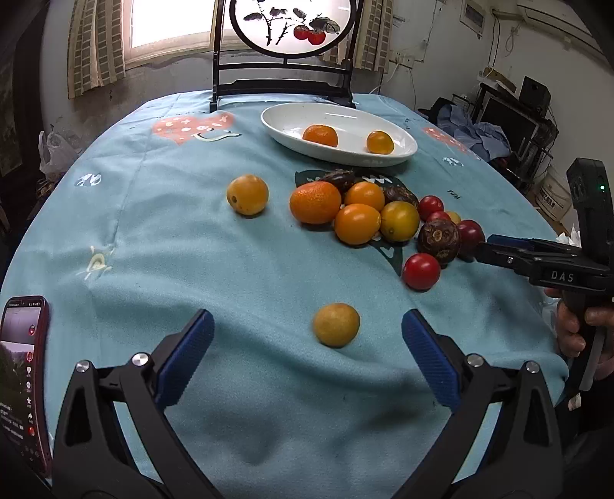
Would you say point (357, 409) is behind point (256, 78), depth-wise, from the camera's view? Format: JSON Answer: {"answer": false}
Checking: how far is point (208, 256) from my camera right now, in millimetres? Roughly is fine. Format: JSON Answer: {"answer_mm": 172}
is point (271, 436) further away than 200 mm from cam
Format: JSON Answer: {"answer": false}
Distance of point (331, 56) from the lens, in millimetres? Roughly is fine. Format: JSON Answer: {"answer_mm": 856}
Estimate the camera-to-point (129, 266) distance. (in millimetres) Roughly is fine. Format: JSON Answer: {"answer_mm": 151}
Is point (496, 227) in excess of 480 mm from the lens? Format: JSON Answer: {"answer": false}
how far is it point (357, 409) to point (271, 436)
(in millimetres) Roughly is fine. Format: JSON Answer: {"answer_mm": 50}
